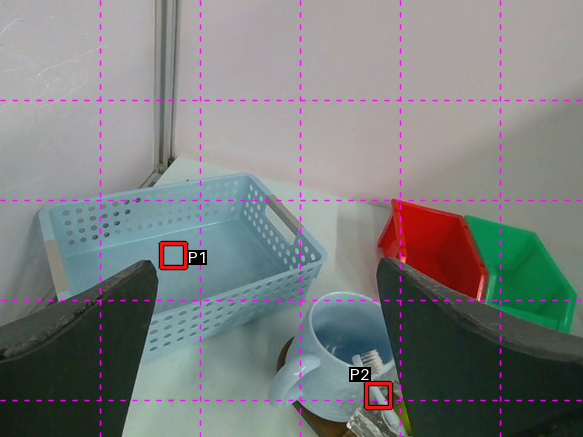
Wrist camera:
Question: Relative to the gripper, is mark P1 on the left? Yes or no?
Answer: Yes

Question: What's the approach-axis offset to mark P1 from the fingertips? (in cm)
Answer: Roughly 24.0 cm

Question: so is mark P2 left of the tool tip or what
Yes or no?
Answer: No

